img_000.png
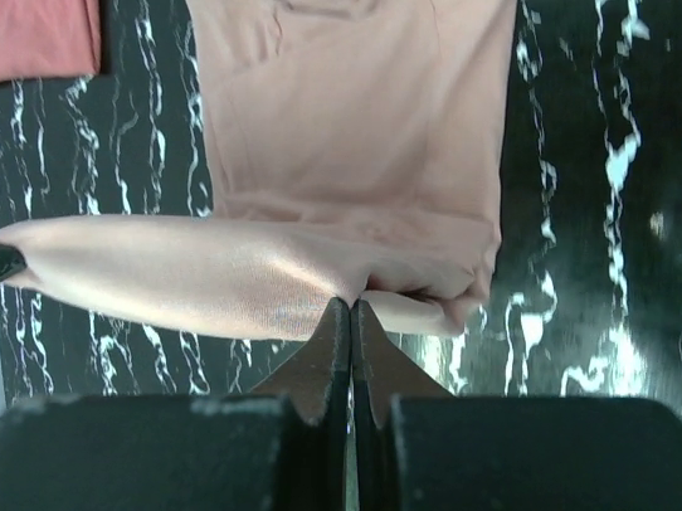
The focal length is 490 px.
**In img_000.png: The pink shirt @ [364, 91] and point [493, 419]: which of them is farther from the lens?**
The pink shirt @ [364, 91]

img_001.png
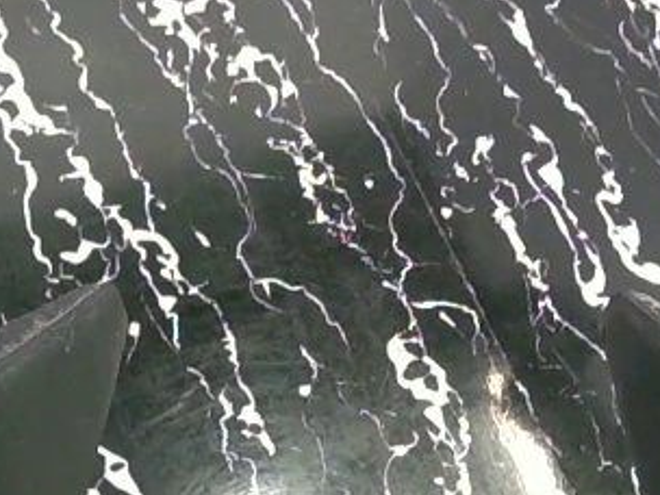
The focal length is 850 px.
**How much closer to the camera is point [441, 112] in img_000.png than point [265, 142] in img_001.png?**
0.174 m

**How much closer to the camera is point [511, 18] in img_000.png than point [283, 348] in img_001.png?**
0.160 m

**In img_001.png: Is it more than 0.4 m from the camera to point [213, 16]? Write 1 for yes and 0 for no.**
1

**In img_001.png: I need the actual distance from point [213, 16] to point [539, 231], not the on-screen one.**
0.234 m

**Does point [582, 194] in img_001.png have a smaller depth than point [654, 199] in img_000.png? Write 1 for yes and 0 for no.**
0

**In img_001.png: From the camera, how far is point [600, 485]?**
0.459 m

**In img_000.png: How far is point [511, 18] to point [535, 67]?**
0.032 m

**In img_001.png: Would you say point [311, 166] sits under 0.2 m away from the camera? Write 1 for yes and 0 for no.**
0

